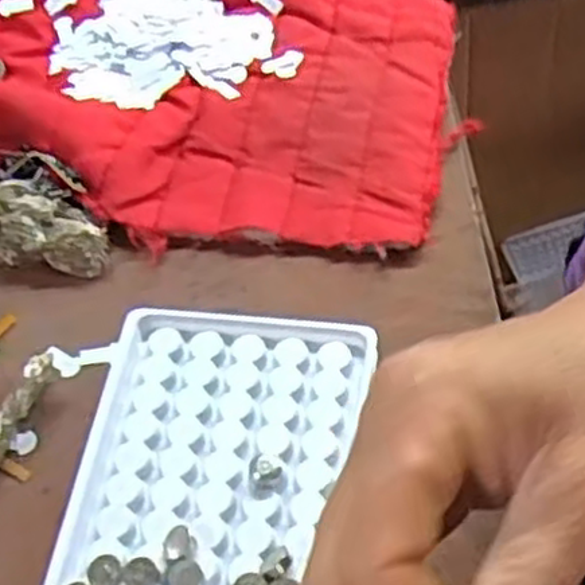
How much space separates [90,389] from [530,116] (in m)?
0.61

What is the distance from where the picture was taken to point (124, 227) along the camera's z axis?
0.40 meters

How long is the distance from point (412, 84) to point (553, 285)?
66.0 cm

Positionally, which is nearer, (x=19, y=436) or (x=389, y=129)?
(x=19, y=436)

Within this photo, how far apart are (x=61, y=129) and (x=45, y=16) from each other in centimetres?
9.3

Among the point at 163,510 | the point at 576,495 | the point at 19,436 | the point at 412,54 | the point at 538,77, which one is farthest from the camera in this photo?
the point at 538,77

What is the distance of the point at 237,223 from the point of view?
390 millimetres

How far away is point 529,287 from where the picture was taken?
1029mm

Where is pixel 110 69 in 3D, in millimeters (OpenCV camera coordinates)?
(-86, -106, 448)

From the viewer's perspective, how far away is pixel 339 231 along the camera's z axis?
38.1 cm

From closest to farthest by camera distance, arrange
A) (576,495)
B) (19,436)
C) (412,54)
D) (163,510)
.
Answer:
(576,495) < (163,510) < (19,436) < (412,54)

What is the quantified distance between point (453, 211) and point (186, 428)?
0.15 metres

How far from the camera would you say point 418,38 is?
1.434 feet

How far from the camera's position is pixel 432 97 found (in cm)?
41.7

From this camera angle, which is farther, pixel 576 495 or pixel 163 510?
pixel 163 510

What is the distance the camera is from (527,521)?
8.03 inches

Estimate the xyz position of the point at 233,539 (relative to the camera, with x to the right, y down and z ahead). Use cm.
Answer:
(-1.9, 8.1, 29.9)

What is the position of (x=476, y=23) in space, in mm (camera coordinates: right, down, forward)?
(156, -226, 770)

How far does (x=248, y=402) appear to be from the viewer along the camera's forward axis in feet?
1.07

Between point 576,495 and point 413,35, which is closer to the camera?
point 576,495

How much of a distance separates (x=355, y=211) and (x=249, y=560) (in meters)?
0.16

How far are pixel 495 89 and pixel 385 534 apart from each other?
694 millimetres

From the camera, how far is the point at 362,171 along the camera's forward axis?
15.71 inches
